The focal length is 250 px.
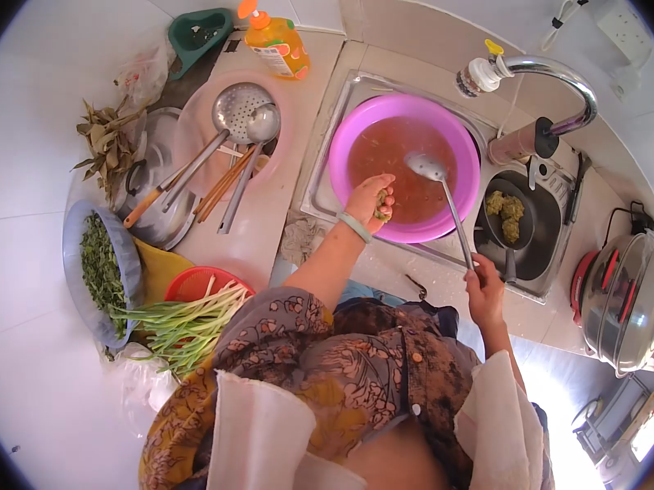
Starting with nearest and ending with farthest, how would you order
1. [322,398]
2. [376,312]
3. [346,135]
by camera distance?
[322,398] < [376,312] < [346,135]

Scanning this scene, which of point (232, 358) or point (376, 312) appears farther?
point (376, 312)

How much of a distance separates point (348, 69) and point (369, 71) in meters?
0.050

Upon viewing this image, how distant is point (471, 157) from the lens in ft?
1.597

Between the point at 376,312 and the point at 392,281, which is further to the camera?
the point at 392,281

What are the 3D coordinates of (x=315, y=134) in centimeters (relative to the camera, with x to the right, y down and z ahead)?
(-2.7, -25.6, 54.1)

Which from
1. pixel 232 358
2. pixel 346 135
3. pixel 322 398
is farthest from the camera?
pixel 346 135

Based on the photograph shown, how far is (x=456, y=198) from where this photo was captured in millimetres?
525

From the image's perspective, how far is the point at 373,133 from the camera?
56.8 cm

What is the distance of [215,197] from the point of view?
460 mm

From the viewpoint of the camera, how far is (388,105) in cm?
52.7

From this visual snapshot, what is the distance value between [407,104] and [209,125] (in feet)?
1.613

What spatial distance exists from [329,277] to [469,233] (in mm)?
367

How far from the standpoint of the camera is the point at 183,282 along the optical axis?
601 millimetres

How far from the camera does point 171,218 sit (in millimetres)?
596

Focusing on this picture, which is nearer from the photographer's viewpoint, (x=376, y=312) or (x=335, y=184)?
(x=376, y=312)

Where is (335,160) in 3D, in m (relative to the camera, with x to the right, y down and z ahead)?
(0.019, -0.189, 0.544)

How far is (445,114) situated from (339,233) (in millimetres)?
397

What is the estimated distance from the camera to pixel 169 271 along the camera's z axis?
1.994ft

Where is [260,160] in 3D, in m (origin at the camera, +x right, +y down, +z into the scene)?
(-0.153, -0.194, 0.545)

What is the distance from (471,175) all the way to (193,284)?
751mm

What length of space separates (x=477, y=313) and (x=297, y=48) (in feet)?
1.963

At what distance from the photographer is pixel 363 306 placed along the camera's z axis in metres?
0.401
